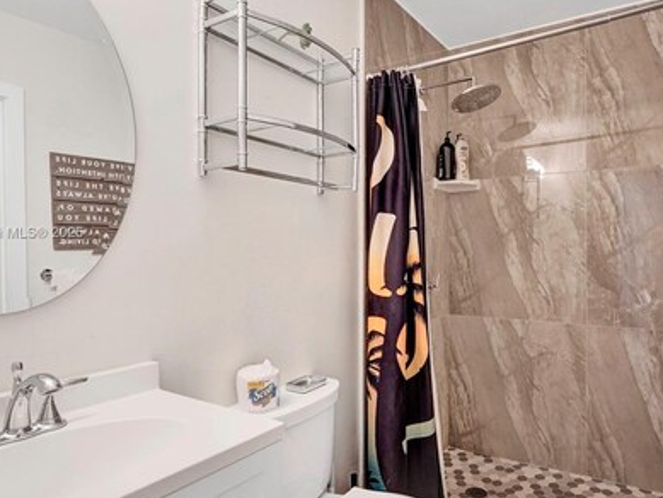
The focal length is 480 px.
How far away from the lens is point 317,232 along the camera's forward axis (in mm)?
1846

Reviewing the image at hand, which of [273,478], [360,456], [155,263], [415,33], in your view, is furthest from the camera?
[415,33]

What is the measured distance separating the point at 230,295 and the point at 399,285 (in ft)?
2.30

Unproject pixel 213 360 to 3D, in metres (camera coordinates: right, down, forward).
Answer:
(-0.33, 0.33, 1.50)

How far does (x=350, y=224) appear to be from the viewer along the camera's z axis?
6.54 feet

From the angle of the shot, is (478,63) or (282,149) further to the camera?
(478,63)

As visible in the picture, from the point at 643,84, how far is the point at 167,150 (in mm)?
2133

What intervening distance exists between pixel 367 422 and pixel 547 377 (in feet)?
3.48

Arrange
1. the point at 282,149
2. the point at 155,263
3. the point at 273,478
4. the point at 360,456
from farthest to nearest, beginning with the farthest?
1. the point at 360,456
2. the point at 282,149
3. the point at 155,263
4. the point at 273,478

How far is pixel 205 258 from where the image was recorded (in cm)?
147

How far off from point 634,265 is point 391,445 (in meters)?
1.43

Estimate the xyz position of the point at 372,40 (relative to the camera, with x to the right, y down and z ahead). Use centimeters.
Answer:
(19, -93, 209)

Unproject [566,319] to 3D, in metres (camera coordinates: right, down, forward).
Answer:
(1.23, 0.37, 2.32)

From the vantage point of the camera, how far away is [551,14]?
2.25m

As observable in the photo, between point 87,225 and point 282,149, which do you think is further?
point 282,149

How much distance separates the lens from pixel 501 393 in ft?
8.38

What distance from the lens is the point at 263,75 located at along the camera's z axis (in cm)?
162

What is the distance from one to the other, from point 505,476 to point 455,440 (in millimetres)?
402

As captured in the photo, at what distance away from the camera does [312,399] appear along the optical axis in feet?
5.00

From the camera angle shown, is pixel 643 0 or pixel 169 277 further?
pixel 643 0

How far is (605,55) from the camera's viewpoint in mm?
2165

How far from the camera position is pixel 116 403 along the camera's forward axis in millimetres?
1250

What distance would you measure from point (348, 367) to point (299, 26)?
1.34 meters
